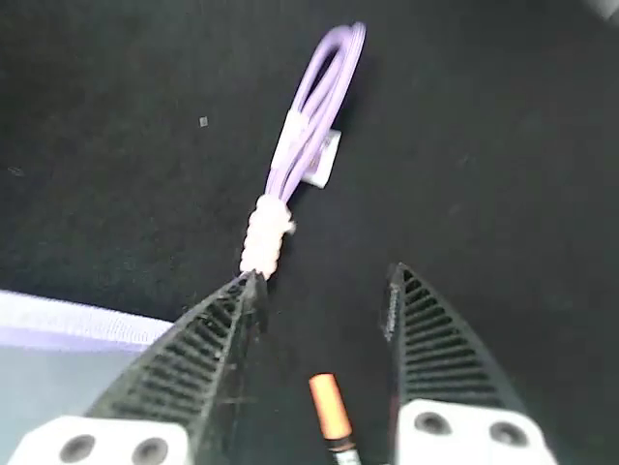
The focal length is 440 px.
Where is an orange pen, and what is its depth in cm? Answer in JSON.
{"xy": [336, 428], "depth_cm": 19.1}
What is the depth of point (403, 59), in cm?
23.6
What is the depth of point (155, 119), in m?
0.214
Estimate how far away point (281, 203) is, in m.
0.206
